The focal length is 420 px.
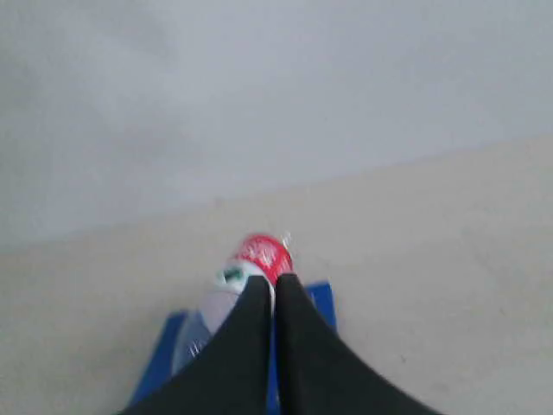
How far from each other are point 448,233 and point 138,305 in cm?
38.4

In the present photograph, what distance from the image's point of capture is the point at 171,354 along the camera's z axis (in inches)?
16.55

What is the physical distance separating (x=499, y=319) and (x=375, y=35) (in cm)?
38.3

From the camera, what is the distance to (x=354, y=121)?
0.63 meters

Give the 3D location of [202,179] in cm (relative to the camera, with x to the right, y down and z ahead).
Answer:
(-11.9, -1.7, 69.9)

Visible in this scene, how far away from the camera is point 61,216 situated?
75.4cm

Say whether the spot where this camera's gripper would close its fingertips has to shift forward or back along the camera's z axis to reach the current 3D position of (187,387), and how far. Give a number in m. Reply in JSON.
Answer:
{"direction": "back", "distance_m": 0.054}

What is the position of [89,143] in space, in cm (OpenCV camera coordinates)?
(-29.5, -7.4, 68.1)

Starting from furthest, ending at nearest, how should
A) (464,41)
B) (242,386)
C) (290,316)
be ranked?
(464,41) > (290,316) > (242,386)

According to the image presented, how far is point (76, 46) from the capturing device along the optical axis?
60.6 cm

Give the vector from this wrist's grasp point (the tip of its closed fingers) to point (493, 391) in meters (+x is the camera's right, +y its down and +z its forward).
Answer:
(0.158, 0.113, 0.189)

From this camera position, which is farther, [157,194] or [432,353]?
[157,194]

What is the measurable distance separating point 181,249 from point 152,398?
1.934ft

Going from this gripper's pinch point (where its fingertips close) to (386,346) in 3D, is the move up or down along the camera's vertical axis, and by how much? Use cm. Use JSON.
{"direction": "down", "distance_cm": 10.4}

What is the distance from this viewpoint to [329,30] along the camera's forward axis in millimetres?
574

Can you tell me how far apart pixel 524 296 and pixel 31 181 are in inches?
28.57

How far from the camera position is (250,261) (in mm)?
381

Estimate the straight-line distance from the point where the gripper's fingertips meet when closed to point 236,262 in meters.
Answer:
0.27

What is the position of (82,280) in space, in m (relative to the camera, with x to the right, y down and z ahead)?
(-0.286, 0.135, 0.638)

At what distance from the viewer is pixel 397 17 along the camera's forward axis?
1.839ft

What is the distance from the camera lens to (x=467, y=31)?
0.56 metres

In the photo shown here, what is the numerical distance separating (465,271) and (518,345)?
99mm

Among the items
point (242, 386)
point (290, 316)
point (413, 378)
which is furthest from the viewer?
point (413, 378)

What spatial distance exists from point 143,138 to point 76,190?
16.3 cm

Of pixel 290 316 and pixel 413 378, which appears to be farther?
pixel 413 378

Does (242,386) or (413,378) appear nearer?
(242,386)

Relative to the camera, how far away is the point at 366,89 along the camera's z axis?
0.61 m
